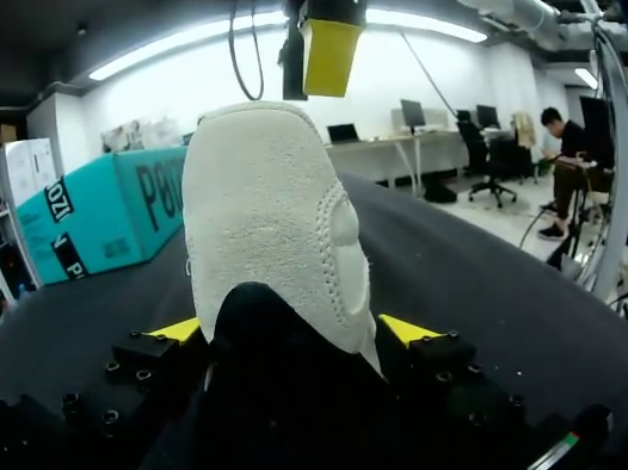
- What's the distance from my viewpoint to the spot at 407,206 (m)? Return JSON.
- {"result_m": 0.335}
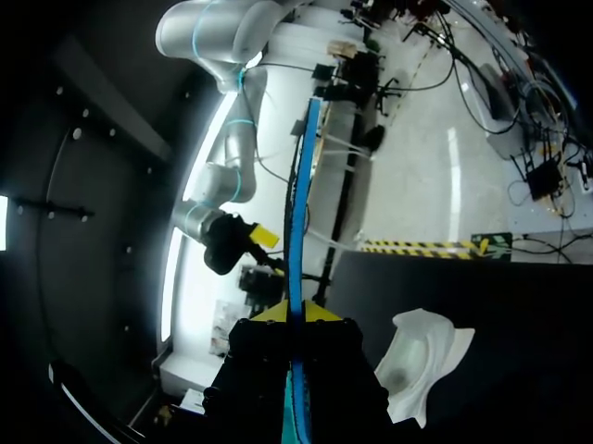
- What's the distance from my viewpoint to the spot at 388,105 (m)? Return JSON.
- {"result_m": 2.158}
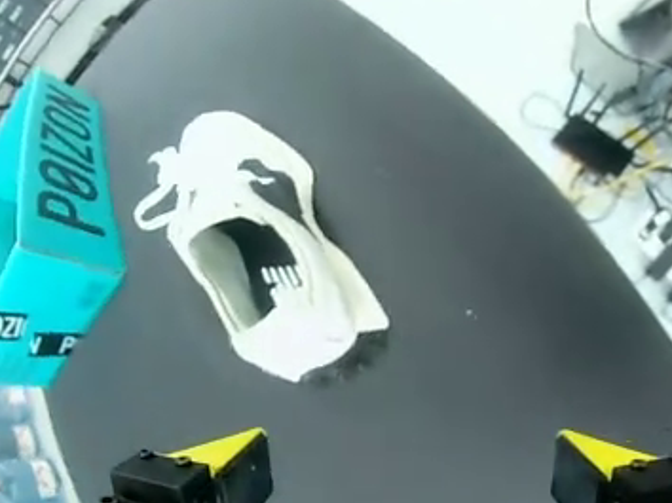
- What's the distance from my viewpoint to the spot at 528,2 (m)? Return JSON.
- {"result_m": 1.188}
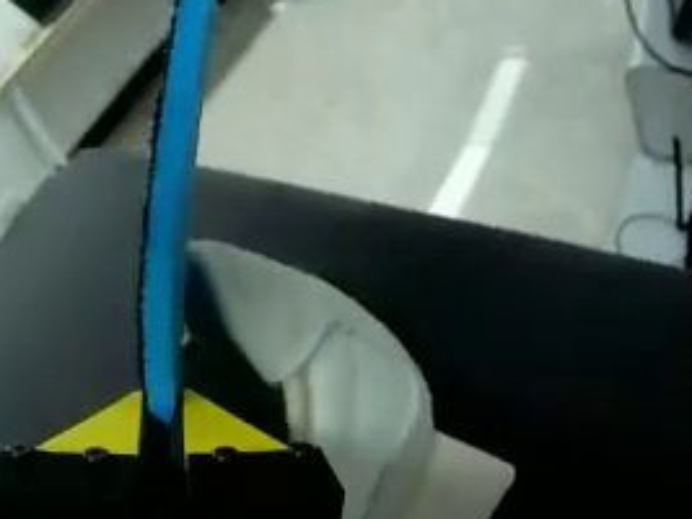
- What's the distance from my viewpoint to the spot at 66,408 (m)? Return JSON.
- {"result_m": 0.319}
